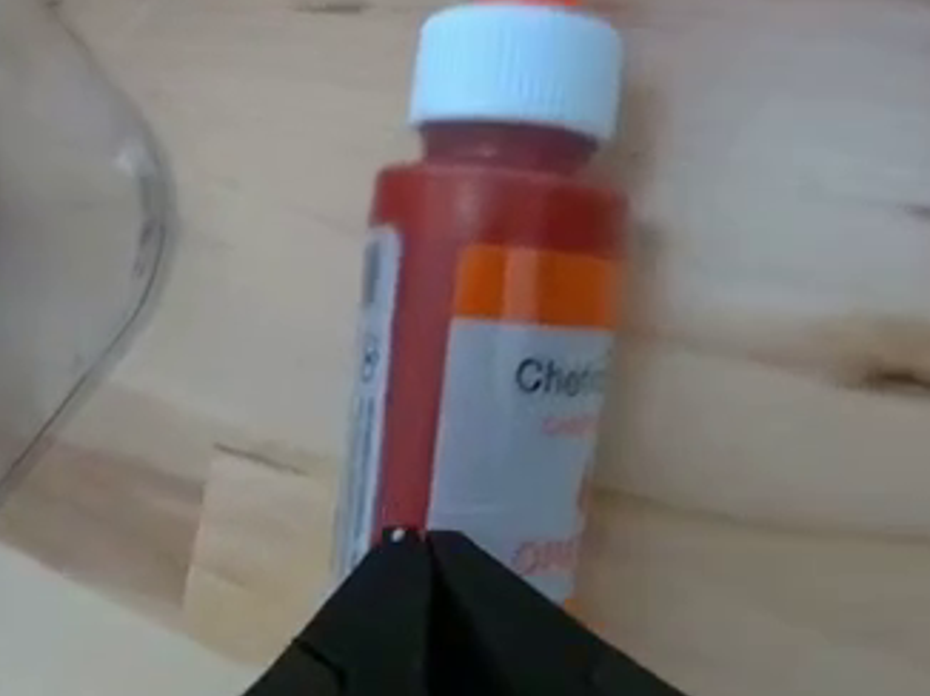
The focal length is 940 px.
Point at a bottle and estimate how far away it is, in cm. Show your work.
Pixel: (492, 275)
Edges: (372, 227), (622, 253)
Apparent size = √((622 − 372)² + (253 − 227)²) = 251 px
Real size ≈ 3.2 cm
Depth = focal length × real size ÷ apparent size = 940 × 3.2 ÷ 251 = 12.0 cm
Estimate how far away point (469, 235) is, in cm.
11.4
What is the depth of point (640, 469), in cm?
13.9
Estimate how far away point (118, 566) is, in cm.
19.1
